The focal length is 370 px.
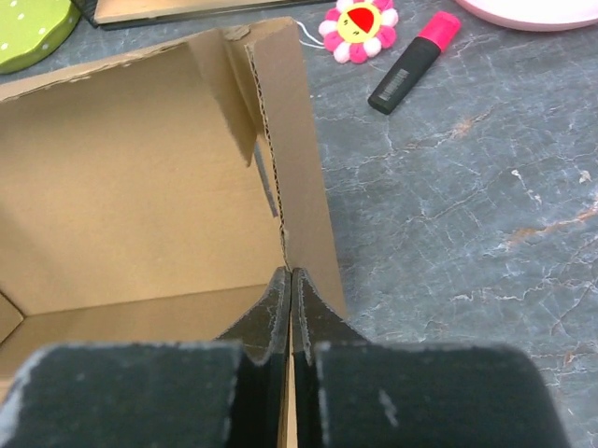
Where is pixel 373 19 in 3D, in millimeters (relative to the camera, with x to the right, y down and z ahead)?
(68, -185, 325)

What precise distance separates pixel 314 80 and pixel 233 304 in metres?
0.216

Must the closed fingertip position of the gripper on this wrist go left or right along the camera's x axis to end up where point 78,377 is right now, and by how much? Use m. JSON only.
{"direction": "left", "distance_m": 0.017}

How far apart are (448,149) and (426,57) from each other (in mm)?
84

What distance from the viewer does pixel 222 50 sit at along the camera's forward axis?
0.512 feet

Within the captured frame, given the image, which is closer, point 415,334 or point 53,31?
point 415,334

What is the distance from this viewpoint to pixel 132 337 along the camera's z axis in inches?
10.43

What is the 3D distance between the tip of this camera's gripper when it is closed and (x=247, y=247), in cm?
11.6

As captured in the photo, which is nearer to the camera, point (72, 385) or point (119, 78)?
point (72, 385)

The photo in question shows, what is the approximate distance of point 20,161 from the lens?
0.773ft

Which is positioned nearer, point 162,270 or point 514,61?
point 162,270

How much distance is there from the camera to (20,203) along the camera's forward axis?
25.4 cm

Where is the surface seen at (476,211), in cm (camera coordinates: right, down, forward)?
(13.8, -1.0, 28.0)

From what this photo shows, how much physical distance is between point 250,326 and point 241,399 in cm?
5.1

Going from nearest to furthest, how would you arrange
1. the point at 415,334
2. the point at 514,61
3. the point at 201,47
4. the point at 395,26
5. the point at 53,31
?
1. the point at 201,47
2. the point at 415,334
3. the point at 514,61
4. the point at 395,26
5. the point at 53,31

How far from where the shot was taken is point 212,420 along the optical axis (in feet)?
0.098

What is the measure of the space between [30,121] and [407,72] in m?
0.279

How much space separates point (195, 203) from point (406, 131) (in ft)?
0.609

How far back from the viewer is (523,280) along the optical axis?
0.853 feet

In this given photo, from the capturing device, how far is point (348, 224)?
29.5cm

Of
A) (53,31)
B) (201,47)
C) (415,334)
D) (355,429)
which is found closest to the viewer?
(355,429)

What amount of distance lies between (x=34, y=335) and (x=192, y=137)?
0.218 meters

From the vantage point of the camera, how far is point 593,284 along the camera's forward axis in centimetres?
25.1

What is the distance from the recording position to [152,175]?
23.4 cm

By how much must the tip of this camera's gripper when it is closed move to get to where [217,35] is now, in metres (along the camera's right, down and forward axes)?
(-0.032, -0.101, 0.004)

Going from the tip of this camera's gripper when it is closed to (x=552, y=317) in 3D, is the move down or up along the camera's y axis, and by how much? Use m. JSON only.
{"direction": "down", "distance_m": 0.044}

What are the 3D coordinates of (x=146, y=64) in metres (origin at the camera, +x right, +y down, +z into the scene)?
(-0.081, -0.086, 0.195)
